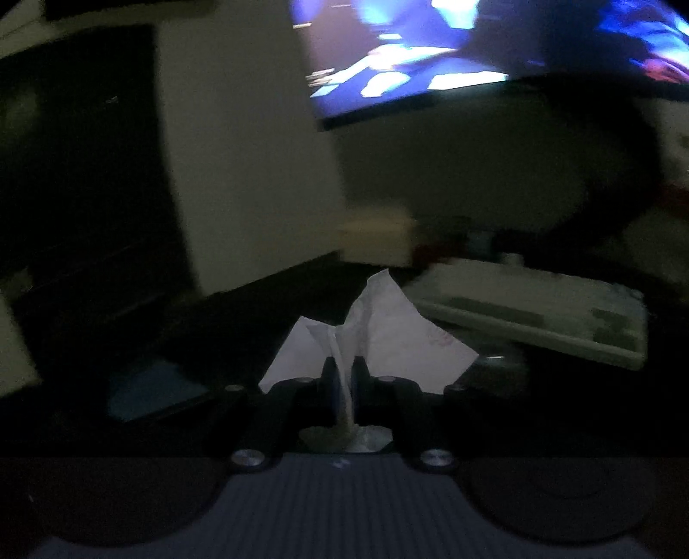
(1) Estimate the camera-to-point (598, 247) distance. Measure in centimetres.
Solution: It's 40.7 centimeters away.
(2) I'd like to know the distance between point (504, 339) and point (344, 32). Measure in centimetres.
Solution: Around 41.7 centimeters.
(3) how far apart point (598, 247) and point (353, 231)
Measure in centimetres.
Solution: My estimate is 43.6 centimeters.
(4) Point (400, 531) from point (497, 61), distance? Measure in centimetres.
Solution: 35.1 centimeters
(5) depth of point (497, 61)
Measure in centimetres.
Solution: Its depth is about 22.7 centimeters.
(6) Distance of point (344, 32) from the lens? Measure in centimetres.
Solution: The depth is 31.8 centimeters.
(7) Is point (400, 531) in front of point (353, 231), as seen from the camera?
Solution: yes
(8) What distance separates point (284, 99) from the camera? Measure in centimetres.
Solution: Around 77.9 centimeters.
